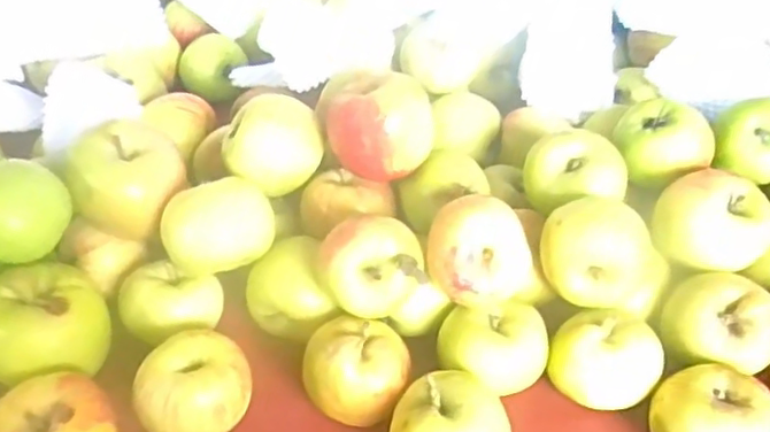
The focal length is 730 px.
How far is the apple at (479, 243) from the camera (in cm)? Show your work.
Edges: (479, 194), (479, 304)
Actual span ≈ 6.4 cm
Apparent span = 304 − 194 = 110 px
Depth = focal length × actual span ÷ apparent span = 730 × 6.4 ÷ 110 = 42.5 cm
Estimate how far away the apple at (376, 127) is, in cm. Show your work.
Edges: (323, 125), (435, 125)
Actual span ≈ 7.2 cm
Apparent span = 435 − 323 = 112 px
Depth = focal length × actual span ÷ apparent span = 730 × 7.2 ÷ 112 = 46.9 cm
